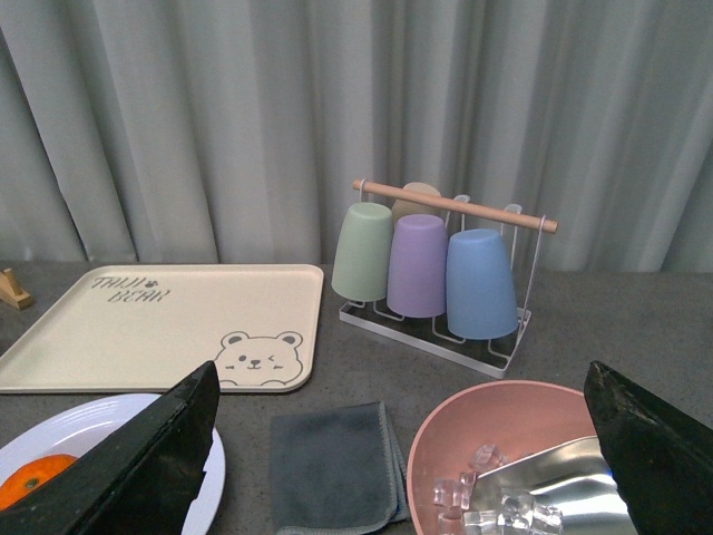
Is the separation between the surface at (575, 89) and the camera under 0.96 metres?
yes
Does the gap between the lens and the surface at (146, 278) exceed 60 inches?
no
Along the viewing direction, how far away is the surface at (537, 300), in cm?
64.9 centimetres
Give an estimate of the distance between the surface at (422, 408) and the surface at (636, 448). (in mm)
407 millimetres
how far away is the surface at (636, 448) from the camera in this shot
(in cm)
8.4 centimetres
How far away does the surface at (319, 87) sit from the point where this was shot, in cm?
63.9 centimetres
